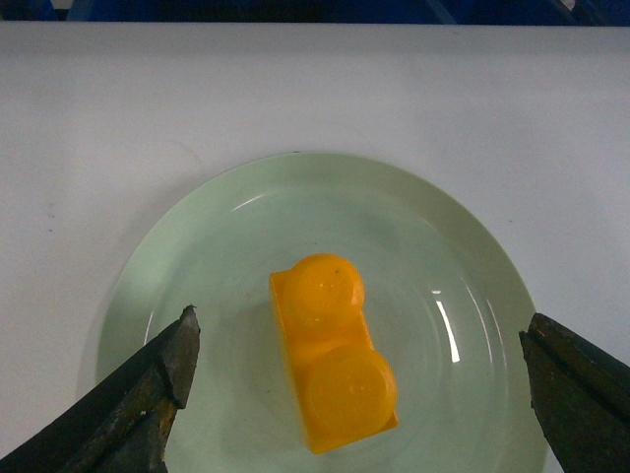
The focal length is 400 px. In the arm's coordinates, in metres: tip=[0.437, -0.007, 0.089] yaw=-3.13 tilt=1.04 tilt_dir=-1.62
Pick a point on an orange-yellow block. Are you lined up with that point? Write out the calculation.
Orange-yellow block: pixel (334, 350)
Going straight down, the gripper lands at: (346, 356)
Gap right in the image ≈ -0.003 m
Gap up in the image ≈ 0.003 m
Image right, in the arm's axes = (cos(yaw), sin(yaw)) = (cos(-3.13), sin(-3.13)) = (-1.000, -0.012)
Image up, in the arm's axes = (-sin(yaw), cos(yaw)) = (0.012, -1.000)
Move = gap right × image right + gap up × image up = -0.003 × (-1.000, -0.012) + 0.003 × (0.012, -1.000) = (0.003, -0.003) m
Target = tip + move = (0.437, -0.007) + (0.003, -0.003) = (0.440, -0.010) m
Length of the move = √(0.003² + (-0.003)²) = 0.004 m
Lined up (within 0.02 m)? 0.004 < 0.02, so yes
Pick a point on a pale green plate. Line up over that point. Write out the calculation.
Pale green plate: pixel (216, 256)
Going straight down, the gripper lands at: (346, 356)
Gap right in the image ≈ -0.051 m
Gap up in the image ≈ 0.057 m
Image right, in the arm's axes = (cos(yaw), sin(yaw)) = (cos(-3.13), sin(-3.13)) = (-1.000, -0.012)
Image up, in the arm's axes = (-sin(yaw), cos(yaw)) = (0.012, -1.000)
Move = gap right × image right + gap up × image up = -0.051 × (-1.000, -0.012) + 0.057 × (0.012, -1.000) = (0.052, -0.056) m
Target = tip + move = (0.437, -0.007) + (0.052, -0.056) = (0.489, -0.063) m
Length of the move = √(0.052² + (-0.056)²) = 0.076 m
Lined up already (within 0.02 m)? 0.076 ≥ 0.02, so no
